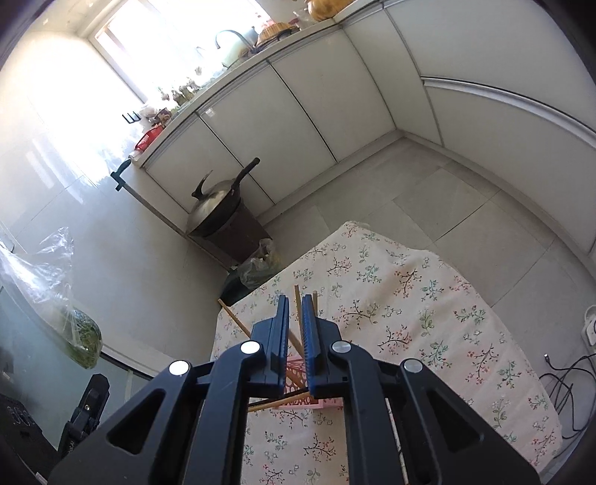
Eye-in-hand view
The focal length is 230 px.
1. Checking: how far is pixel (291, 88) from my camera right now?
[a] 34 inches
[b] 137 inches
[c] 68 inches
[a] 34 inches
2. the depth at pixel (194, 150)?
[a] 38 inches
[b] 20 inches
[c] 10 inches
[a] 38 inches
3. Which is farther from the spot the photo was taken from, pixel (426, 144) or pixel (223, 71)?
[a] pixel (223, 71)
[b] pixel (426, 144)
[a] pixel (223, 71)
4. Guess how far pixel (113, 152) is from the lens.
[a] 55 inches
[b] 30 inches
[b] 30 inches
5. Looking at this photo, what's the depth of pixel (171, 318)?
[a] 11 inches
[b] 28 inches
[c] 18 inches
[b] 28 inches
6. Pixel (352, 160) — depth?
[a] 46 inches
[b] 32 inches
[a] 46 inches
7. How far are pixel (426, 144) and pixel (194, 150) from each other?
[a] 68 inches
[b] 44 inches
[b] 44 inches
